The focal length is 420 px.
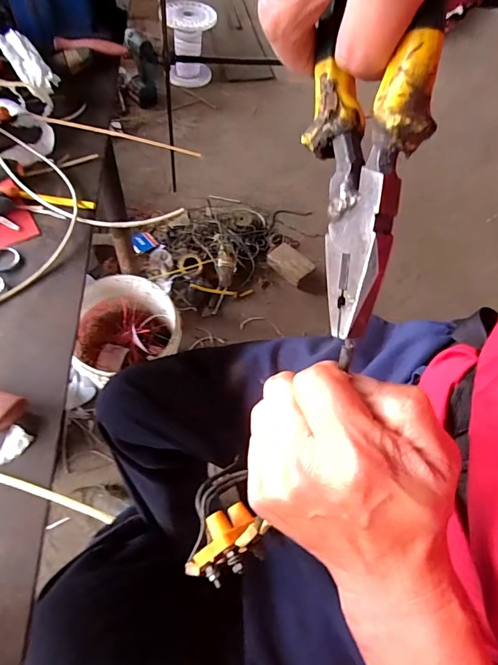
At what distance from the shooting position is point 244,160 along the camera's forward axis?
1.578 m

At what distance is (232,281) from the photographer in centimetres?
120.3

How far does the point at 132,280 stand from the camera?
3.037 feet

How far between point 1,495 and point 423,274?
4.116 ft

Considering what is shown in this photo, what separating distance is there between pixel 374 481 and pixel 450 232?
54.30 inches

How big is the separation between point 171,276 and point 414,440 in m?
1.023

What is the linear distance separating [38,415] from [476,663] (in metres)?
0.322

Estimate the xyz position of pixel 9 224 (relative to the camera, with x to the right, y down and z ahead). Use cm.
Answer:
(-25.8, -11.6, 43.0)

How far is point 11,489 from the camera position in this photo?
30.4cm

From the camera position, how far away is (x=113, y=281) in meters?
0.921

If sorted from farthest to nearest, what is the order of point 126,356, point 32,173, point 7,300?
point 126,356 > point 32,173 > point 7,300

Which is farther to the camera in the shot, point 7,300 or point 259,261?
point 259,261

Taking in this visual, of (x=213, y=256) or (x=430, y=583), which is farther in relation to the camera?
(x=213, y=256)

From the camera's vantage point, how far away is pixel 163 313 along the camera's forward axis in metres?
0.960

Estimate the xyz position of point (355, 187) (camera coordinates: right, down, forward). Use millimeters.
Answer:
(45, -63, 181)

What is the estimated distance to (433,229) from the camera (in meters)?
1.367

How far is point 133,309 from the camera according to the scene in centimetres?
100.0

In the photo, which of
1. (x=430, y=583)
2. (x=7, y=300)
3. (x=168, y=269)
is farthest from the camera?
(x=168, y=269)

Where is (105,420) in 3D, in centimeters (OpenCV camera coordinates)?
(-18.8, 11.4, 53.5)

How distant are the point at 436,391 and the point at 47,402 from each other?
1.057 feet

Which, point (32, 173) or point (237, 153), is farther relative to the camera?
point (237, 153)

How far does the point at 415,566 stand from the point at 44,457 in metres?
0.268

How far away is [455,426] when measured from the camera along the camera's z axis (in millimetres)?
315
